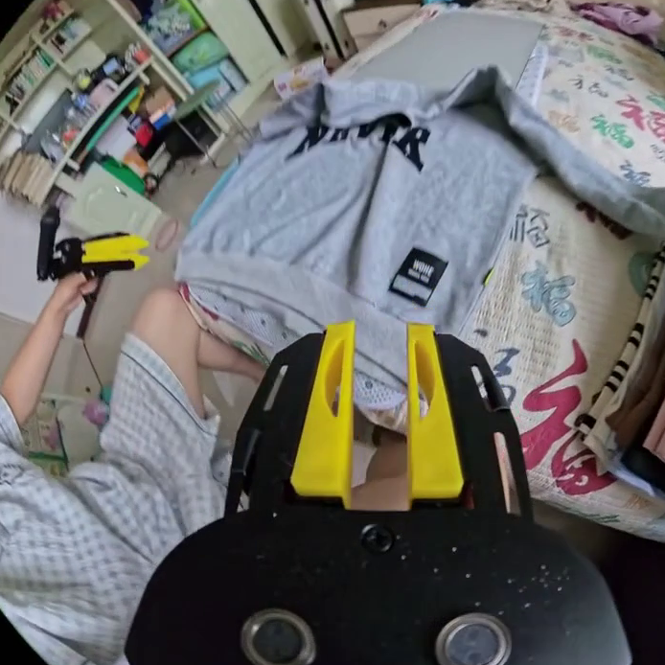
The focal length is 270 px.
Estimate how far from the lens the point at (252, 191) is. Use a full sentence.
In camera coordinates, the point at (252, 191) has a depth of 58.7 centimeters.
How much is the distance from the point at (588, 470) to the point at (382, 222)? Use a full sentence.
The distance separating the point at (588, 470) and the point at (382, 222) is roughly 51.1 centimeters.
What's the distance between the point at (282, 151) and the point at (424, 298)? Use a full sentence.
distance from the point at (282, 151) to the point at (424, 298) is roughly 53.2 centimeters
hey which is further back, the point at (282, 151) or the point at (424, 298)
Use a full sentence.
Of the point at (282, 151) and the point at (424, 298), the one sitting further away is the point at (282, 151).
depth from camera for the point at (311, 481)
Use a full sentence.
The picture puts the point at (311, 481) at a depth of 6.3 centimeters.
